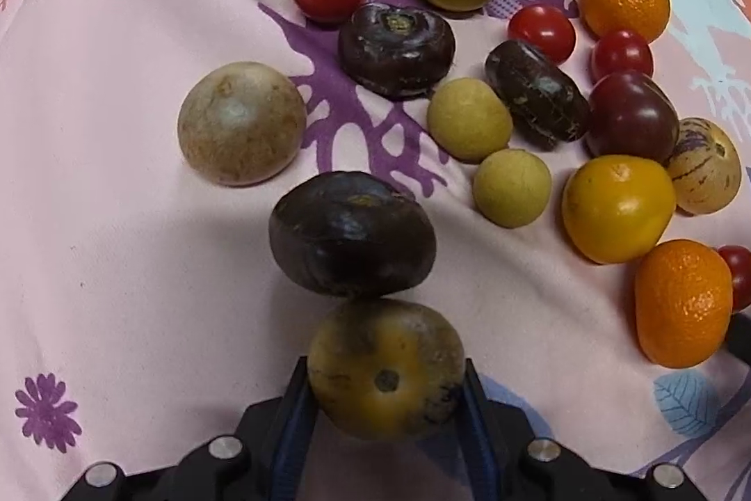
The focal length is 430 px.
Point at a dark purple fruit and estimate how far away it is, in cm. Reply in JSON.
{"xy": [342, 234], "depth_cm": 9.2}
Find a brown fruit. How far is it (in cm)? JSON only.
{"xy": [705, 168], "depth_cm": 13.1}
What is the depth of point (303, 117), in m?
0.129
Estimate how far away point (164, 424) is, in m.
0.116
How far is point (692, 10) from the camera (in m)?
0.199
